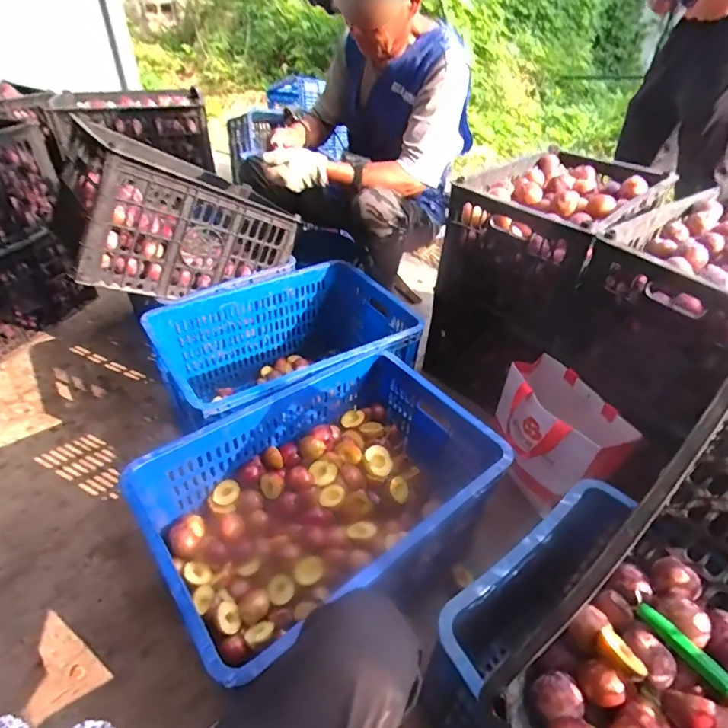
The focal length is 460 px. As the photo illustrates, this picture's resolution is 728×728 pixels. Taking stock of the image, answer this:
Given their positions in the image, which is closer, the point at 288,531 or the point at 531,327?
the point at 288,531

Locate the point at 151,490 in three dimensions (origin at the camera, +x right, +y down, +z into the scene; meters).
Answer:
(-0.343, 0.204, 0.738)

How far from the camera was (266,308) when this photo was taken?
3.954 feet

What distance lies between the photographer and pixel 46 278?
4.418 ft

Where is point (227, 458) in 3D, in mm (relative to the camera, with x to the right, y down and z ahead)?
(-248, 172, 826)

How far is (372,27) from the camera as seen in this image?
1.012m

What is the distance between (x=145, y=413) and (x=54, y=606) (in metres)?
0.454

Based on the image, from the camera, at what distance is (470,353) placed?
1.216m

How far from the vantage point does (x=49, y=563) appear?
873 millimetres

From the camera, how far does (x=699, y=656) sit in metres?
0.516

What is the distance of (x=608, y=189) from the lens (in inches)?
42.38

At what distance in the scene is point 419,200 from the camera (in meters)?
1.342

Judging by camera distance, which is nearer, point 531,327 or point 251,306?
point 531,327

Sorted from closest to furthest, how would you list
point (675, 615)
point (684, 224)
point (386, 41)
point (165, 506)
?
point (675, 615), point (165, 506), point (684, 224), point (386, 41)

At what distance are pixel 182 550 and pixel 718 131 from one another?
169.0 centimetres

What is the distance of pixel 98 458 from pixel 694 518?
3.856 ft

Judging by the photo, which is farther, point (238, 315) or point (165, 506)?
point (238, 315)

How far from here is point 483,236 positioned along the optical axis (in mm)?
1046

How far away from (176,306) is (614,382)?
3.097 feet

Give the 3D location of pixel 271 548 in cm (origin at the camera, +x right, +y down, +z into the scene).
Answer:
(-16.3, 32.5, 80.2)

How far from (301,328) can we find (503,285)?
561mm

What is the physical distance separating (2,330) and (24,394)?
0.223 meters

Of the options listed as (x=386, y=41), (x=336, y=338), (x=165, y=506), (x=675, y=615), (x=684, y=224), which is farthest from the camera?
(x=336, y=338)
